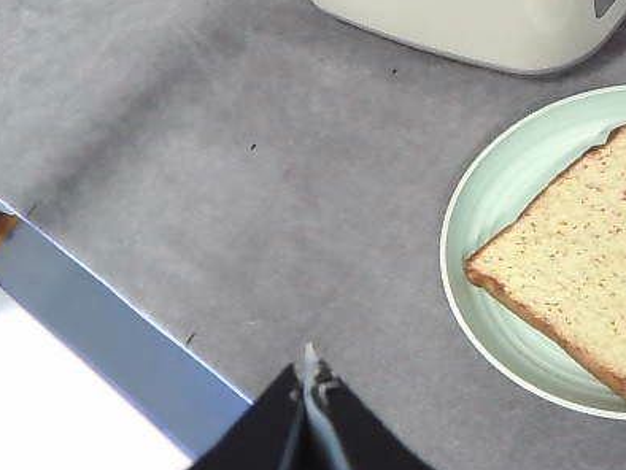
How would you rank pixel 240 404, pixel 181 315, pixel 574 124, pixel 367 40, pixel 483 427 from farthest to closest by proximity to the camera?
pixel 367 40 → pixel 181 315 → pixel 240 404 → pixel 574 124 → pixel 483 427

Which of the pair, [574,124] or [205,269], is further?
[205,269]

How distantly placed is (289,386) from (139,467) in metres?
0.385

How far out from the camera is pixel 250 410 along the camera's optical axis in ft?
0.353

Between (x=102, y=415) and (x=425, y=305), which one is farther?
(x=102, y=415)

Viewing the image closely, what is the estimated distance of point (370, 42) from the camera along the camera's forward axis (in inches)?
21.81

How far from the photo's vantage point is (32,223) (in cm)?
61.2

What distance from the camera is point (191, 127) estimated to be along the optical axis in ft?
1.936

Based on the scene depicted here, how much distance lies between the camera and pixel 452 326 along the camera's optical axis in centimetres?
42.7

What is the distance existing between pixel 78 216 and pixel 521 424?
0.388m

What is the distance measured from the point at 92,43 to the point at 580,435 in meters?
0.556

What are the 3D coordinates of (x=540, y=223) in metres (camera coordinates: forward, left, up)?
(0.411, -0.130, 0.007)

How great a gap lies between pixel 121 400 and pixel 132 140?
22.9 cm

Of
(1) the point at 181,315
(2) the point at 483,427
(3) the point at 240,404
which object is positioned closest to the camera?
(2) the point at 483,427

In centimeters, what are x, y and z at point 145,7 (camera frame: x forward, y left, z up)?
(68.8, 16.0, 21.8)

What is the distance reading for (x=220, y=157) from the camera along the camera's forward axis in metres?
0.561

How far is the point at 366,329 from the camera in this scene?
44.5cm

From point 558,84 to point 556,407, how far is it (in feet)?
0.694

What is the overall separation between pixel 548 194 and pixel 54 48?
20.45 inches

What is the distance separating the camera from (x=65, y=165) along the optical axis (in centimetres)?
62.9

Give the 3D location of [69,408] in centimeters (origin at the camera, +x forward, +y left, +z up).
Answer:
(50.5, 17.2, -12.3)

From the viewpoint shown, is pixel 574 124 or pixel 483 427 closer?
pixel 483 427

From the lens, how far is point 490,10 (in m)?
0.425
